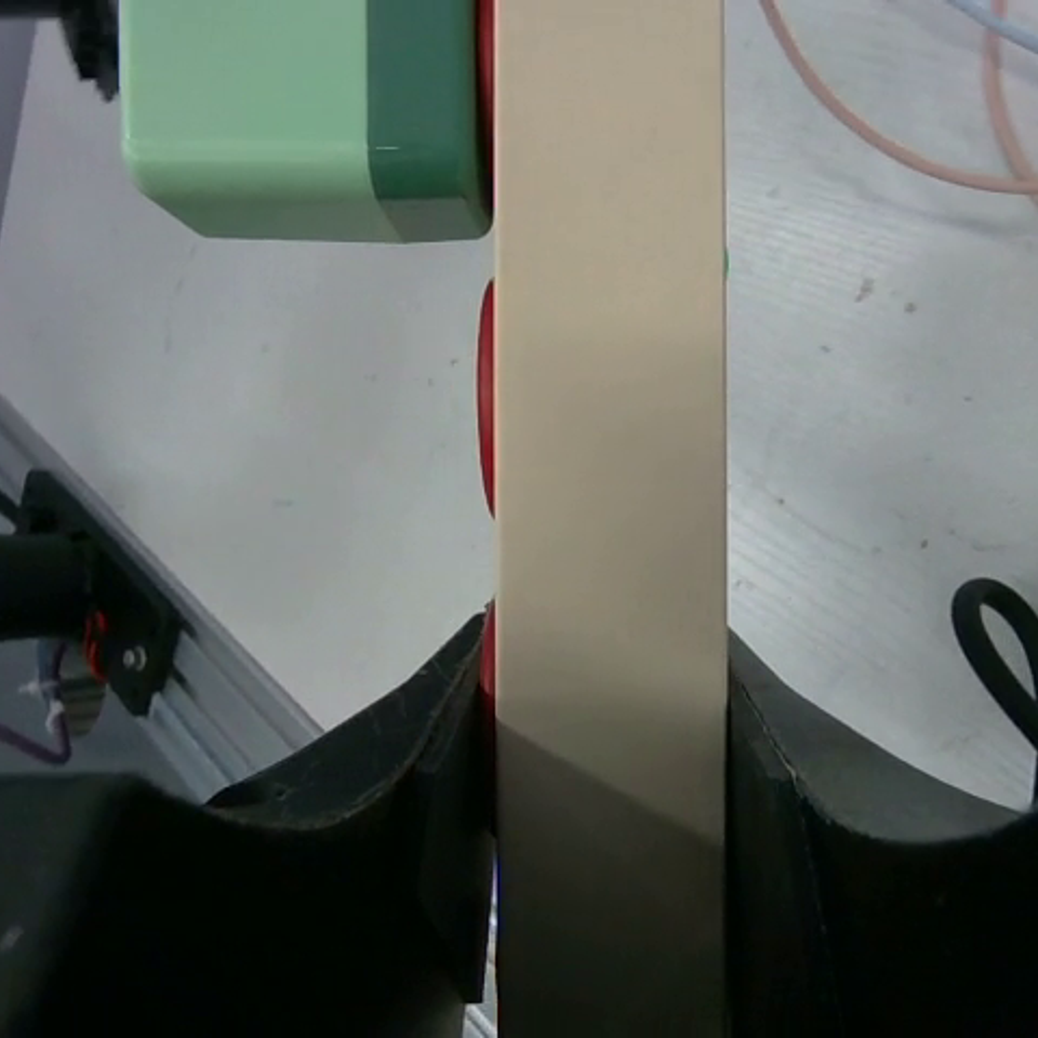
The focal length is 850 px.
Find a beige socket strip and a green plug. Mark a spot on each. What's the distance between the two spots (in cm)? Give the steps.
Beige socket strip: pixel (610, 431), depth ≈ 9.9 cm
Green plug: pixel (301, 111), depth ≈ 10.1 cm
Difference across the image ≈ 5.4 cm
Depth difference = 10.1 − 9.9 = 0.2 cm
Total distance = √(difference across the image² + depth difference²) = √(5.4² + 0.2²) = 5.4 cm
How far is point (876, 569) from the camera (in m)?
0.250
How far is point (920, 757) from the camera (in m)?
0.244
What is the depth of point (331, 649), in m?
0.399
